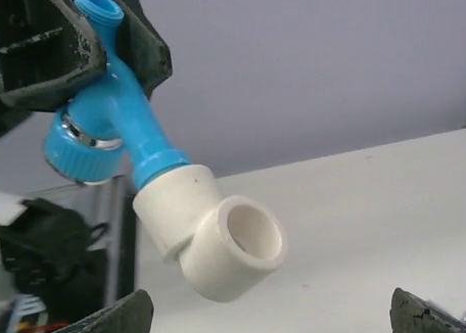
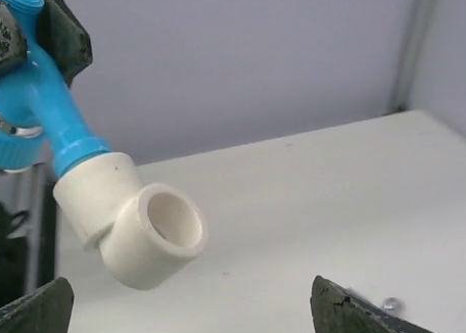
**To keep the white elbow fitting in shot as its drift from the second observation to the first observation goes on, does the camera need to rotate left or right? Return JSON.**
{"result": "right"}

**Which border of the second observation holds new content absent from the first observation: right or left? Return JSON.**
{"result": "right"}

